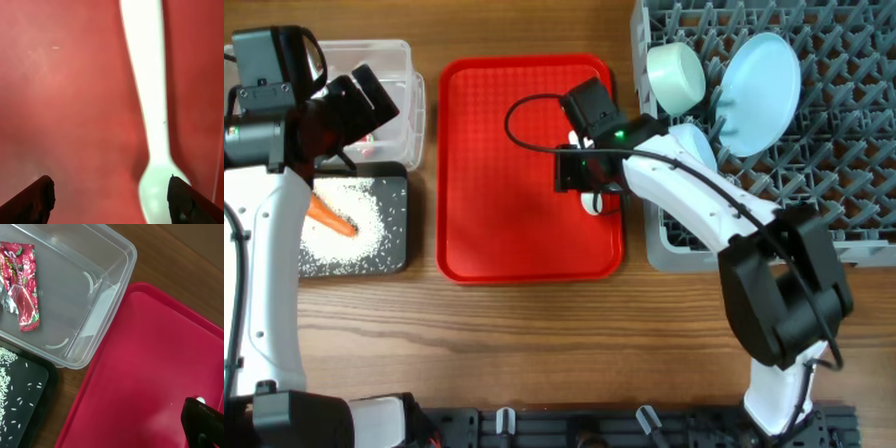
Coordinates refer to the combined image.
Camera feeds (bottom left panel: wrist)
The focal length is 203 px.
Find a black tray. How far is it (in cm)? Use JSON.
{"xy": [26, 382], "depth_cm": 30.8}
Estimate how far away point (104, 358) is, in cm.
34.7
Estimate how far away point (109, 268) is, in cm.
33.3
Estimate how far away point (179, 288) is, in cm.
41.0
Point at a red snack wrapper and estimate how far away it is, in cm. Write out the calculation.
Location: (20, 283)
Edges: (15, 243), (24, 331)
Size in pixels = sqrt((24 - 15)^2 + (331 - 243)^2) = 88 px
Actual size ≈ 13.7 cm
Depth = focal length * actual size / size in pixels = 203 * 13.7 / 88 = 31.6 cm
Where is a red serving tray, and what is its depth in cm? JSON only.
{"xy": [154, 361], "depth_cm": 37.3}
